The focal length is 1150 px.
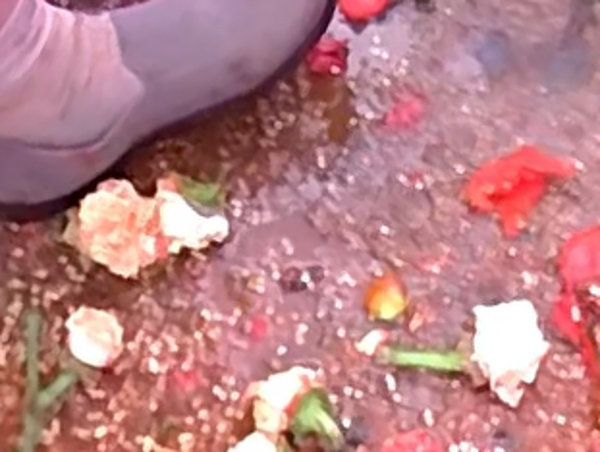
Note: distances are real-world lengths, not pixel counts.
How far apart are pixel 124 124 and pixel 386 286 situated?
6.56 inches

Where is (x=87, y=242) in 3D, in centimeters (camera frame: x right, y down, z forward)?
(-11.4, 0.9, 62.9)

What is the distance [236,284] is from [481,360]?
0.150 m

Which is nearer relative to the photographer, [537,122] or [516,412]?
[516,412]

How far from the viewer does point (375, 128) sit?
67.8 cm

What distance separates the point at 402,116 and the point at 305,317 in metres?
0.134

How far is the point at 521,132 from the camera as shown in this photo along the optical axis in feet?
2.183

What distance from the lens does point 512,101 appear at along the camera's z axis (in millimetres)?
673

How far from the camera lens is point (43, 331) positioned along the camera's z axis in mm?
656

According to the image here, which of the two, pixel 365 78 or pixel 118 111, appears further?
pixel 365 78

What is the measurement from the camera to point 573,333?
0.610 metres

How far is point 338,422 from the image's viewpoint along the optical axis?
603mm

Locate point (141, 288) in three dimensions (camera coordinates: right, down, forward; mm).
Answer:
(-89, 35, 660)

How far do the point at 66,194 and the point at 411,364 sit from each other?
8.33 inches

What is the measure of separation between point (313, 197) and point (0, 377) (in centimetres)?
19.9

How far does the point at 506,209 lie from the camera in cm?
64.1

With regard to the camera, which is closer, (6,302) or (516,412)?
(516,412)

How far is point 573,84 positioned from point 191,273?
251mm

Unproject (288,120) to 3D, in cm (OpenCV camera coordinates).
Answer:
(-0.7, -6.3, 68.7)

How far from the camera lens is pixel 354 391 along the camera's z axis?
622mm

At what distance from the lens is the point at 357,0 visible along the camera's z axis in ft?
2.313
